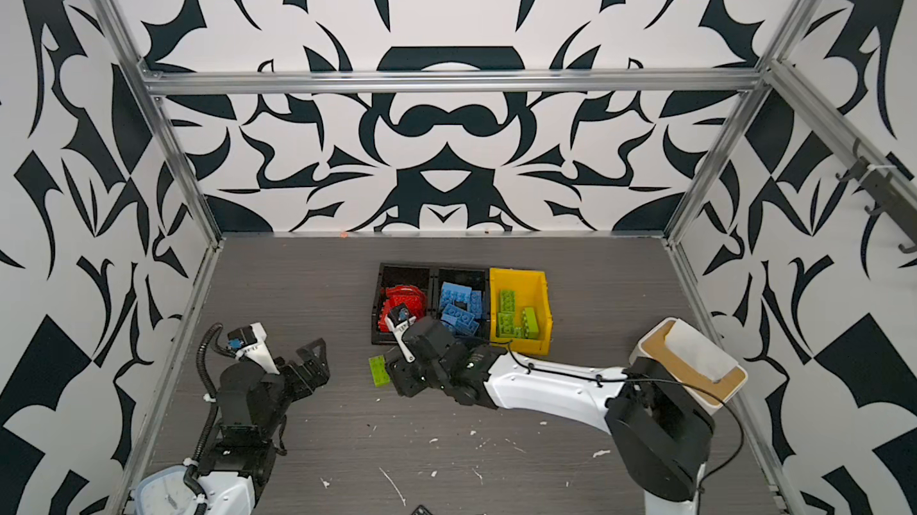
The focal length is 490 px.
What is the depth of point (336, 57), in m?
0.937
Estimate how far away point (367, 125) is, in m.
1.054
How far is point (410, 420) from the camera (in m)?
0.927
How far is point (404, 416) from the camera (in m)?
0.932
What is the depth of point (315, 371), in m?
0.762
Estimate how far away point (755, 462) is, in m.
0.887
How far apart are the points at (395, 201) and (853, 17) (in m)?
0.897
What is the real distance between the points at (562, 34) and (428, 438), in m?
0.794
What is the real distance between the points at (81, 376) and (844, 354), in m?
1.242
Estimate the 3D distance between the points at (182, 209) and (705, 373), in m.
1.194
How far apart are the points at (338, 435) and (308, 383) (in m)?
0.214
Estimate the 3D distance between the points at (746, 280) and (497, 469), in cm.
65.7
